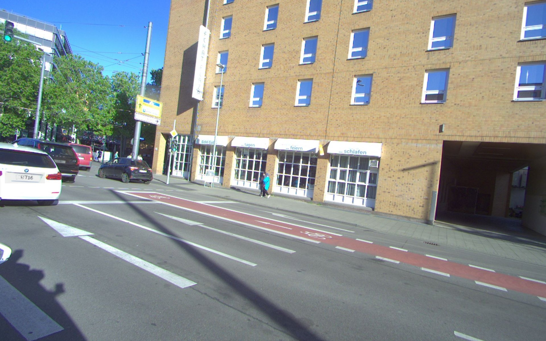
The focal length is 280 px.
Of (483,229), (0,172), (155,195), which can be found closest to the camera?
(0,172)

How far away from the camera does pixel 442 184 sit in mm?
22900

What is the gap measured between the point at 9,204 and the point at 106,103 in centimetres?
6254

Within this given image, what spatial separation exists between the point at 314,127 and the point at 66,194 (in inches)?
564

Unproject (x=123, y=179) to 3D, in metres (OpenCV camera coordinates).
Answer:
(-9.26, 0.07, 17.21)

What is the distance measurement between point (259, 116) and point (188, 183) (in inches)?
294

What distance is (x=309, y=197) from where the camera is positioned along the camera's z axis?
18.5 m

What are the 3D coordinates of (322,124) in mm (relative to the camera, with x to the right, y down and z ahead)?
(3096, -3360, 18063)

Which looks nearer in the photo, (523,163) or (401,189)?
(401,189)

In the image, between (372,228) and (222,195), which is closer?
(372,228)

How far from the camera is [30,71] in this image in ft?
157

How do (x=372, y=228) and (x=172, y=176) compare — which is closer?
(x=372, y=228)

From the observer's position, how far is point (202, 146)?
79.0ft

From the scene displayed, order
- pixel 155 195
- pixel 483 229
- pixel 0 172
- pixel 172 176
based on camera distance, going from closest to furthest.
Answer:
pixel 0 172, pixel 155 195, pixel 483 229, pixel 172 176

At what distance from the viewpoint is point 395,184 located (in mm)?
15595

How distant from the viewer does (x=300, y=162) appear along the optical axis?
20.7 meters

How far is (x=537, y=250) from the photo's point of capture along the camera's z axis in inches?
436

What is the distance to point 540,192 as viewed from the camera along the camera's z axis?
16.1 m

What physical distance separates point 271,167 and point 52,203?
551 inches

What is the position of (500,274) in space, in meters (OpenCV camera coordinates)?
(5.52, 2.27, 6.86)

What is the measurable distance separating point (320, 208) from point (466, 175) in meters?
20.3

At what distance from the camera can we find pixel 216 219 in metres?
8.97

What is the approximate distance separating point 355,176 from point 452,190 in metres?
14.4
